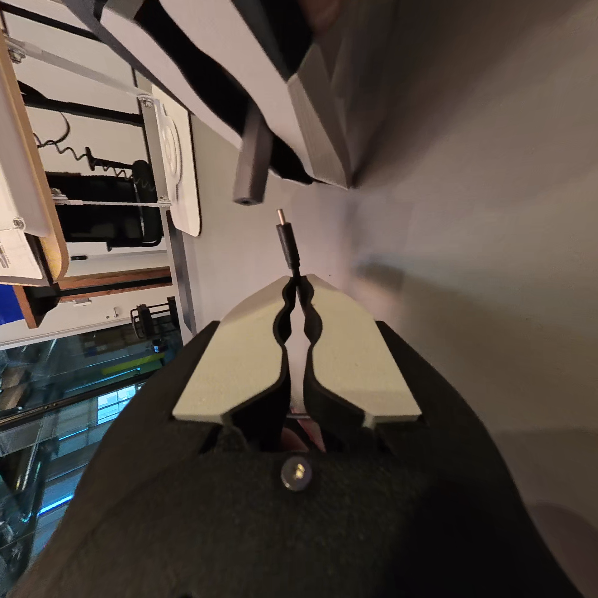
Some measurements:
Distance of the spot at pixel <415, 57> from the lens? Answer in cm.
9.5
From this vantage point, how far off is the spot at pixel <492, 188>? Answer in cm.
8.5
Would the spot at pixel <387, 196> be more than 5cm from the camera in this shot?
Yes.
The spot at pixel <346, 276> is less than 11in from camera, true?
Yes.
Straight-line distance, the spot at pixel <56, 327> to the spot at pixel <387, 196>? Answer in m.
4.451
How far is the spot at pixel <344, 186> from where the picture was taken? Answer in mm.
127
